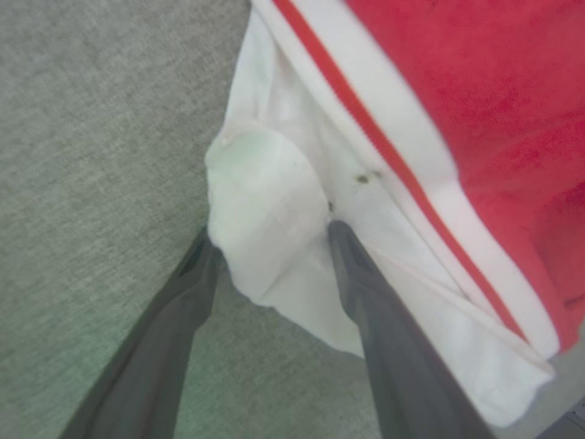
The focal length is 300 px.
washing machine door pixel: Not in the image
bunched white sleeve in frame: Yes
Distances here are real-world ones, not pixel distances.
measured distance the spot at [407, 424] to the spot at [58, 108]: 114mm
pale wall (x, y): No pale wall visible
